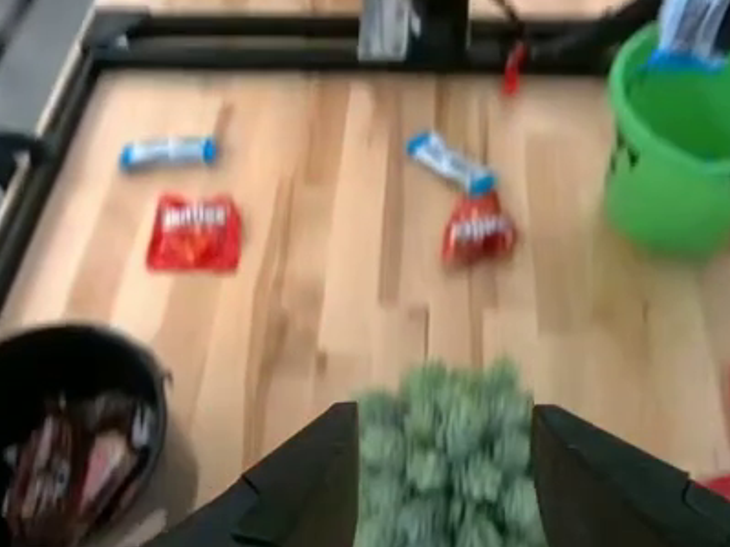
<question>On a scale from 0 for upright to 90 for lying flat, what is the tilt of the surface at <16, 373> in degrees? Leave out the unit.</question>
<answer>14</answer>
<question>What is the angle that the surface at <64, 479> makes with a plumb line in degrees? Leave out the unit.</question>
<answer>57</answer>
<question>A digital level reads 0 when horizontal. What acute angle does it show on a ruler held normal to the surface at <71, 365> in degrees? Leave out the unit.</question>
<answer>18</answer>
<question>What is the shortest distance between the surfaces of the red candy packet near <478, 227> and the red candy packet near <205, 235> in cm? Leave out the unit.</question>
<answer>17.8</answer>
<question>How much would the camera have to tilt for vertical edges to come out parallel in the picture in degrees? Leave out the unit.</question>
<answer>57</answer>
